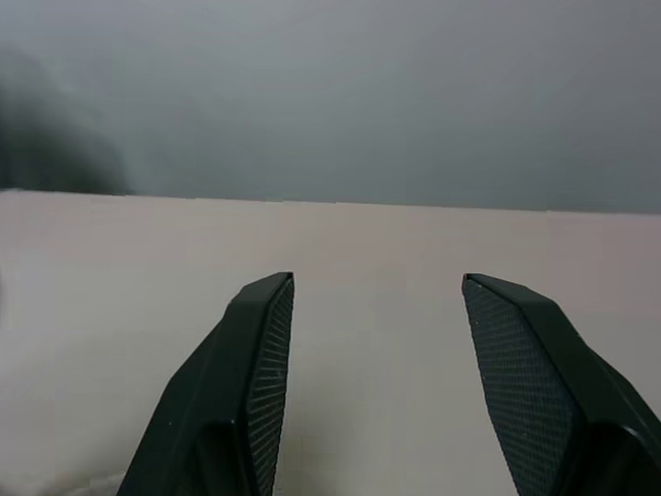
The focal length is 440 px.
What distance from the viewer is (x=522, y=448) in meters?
0.072

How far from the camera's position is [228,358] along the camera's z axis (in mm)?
67

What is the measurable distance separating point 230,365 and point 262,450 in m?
0.014

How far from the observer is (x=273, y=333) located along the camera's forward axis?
0.077 m

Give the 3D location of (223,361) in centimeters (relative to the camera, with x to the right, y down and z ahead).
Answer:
(-1.6, 1.7, 6.6)

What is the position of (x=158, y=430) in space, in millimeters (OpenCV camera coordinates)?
(-24, 25, 60)

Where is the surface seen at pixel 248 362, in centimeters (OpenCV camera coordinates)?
(-1.2, 1.7, 6.6)

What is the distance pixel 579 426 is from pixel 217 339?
0.178 feet

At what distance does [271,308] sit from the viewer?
7.8 centimetres

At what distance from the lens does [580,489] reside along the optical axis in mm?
62

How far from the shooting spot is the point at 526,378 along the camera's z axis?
0.071 meters

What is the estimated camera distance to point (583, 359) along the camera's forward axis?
0.065m

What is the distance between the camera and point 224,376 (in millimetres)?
64

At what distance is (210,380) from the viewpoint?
0.208ft
